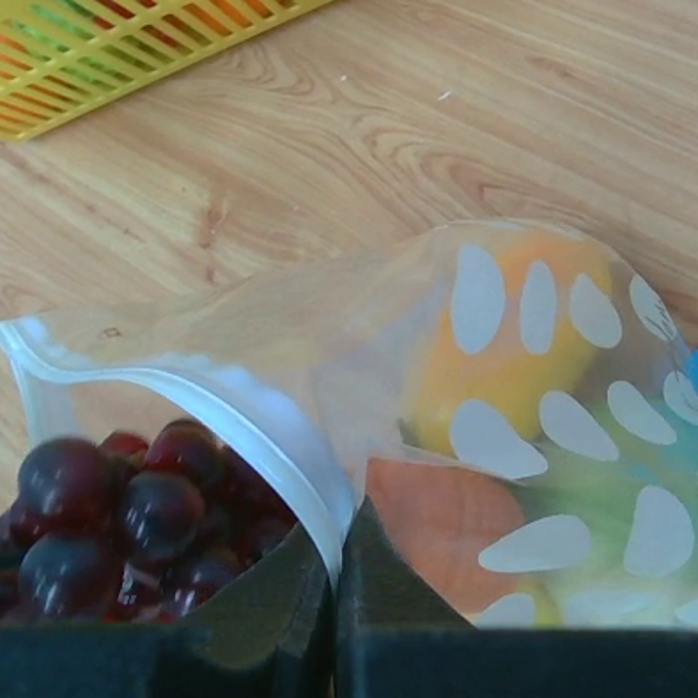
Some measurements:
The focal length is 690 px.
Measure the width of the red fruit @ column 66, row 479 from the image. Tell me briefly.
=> About 1.8 centimeters, judging by the image.
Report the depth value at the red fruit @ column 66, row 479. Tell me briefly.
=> About 13.0 centimeters.
